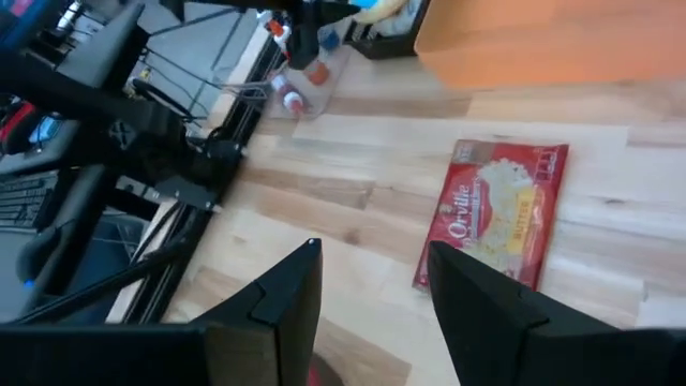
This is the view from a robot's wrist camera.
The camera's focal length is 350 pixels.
(1) Which side, left or right, should the arm veer to deliberately nudge the red popcorn packet located at (494,216)?
Solution: right
(2) Would the red popcorn packet located at (494,216) be right of centre in a horizontally flipped copy of this image?
Solution: no
